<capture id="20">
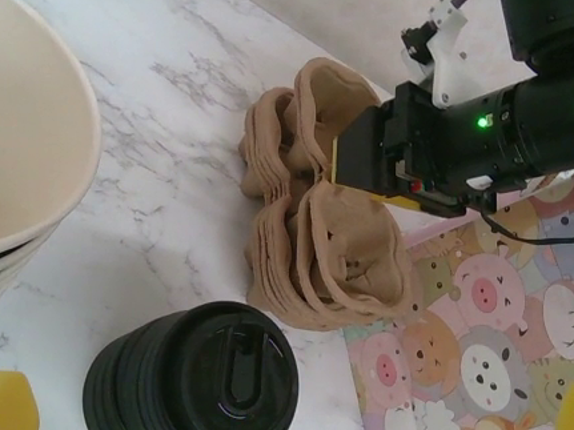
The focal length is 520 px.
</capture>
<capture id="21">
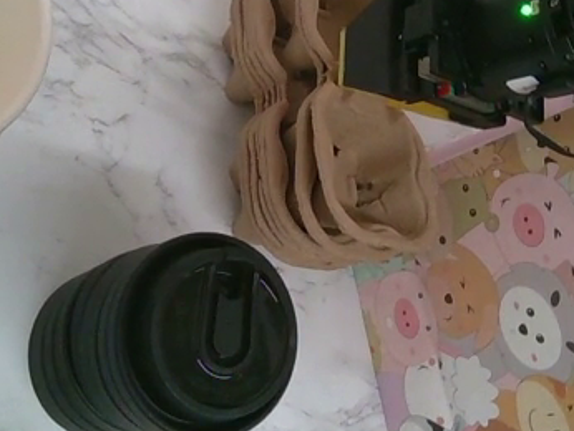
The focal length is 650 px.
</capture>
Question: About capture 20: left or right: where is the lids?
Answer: left

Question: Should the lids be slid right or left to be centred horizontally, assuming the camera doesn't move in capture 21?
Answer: right

